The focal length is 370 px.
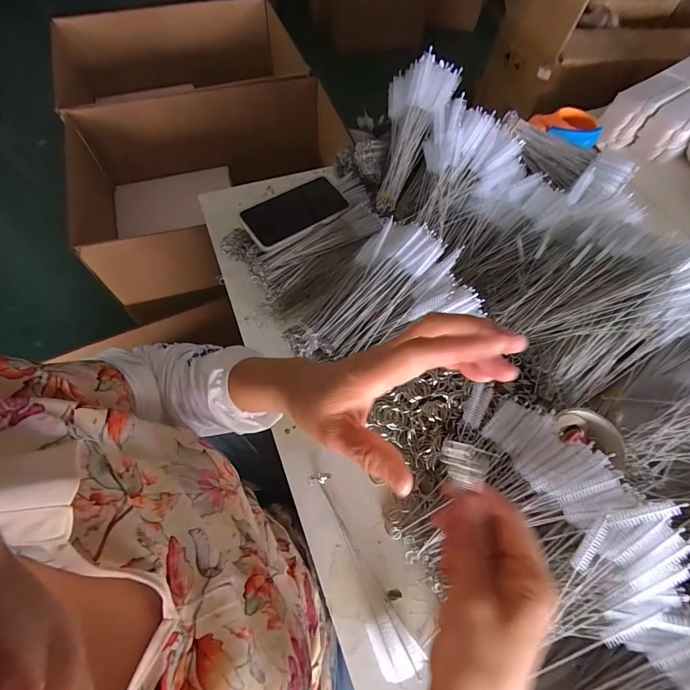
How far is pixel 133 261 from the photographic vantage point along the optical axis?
2.402ft

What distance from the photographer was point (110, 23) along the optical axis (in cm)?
102.3

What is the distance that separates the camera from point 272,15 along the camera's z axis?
1100 mm

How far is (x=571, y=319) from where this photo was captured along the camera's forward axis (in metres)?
0.442

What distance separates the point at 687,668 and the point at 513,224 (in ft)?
1.664

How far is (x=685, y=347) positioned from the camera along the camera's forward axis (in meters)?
0.452

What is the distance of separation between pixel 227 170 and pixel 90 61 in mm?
495

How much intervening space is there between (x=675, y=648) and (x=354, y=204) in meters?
0.608

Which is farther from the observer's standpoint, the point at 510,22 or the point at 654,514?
the point at 510,22

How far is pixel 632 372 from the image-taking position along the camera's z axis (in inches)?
17.68

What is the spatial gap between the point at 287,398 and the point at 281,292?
28.1 cm

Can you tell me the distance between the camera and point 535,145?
57.7 centimetres

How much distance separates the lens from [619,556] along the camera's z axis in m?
0.316

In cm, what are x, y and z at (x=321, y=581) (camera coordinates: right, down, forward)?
(-2.6, 25.3, 39.7)

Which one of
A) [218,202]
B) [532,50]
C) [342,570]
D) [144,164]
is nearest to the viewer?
[342,570]

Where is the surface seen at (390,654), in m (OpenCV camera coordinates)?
(0.043, 0.297, 0.358)

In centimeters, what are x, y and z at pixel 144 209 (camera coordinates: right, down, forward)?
(-58.1, -39.3, 105.1)

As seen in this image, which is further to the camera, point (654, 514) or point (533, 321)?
point (533, 321)

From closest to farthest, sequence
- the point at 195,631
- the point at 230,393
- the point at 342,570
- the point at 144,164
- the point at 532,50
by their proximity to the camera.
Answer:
1. the point at 195,631
2. the point at 230,393
3. the point at 342,570
4. the point at 532,50
5. the point at 144,164

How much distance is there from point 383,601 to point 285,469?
170 mm

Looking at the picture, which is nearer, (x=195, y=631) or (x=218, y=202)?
(x=195, y=631)

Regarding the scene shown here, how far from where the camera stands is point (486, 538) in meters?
0.221

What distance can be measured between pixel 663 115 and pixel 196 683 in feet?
3.377
